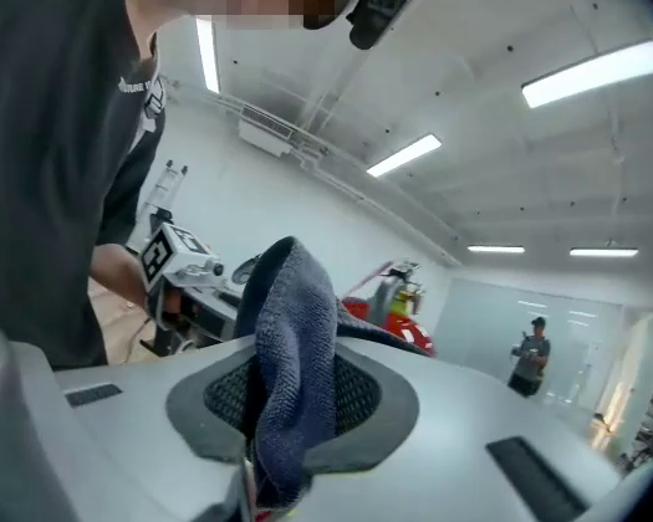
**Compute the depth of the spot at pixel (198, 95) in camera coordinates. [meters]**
Somewhere near 2.19 metres.

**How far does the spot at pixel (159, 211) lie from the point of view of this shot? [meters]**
Somewhere near 2.22 metres.

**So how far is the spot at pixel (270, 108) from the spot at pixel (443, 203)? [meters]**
Roughly 4.37 metres in a straight line.

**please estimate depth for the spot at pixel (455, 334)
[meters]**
Around 4.57 metres.

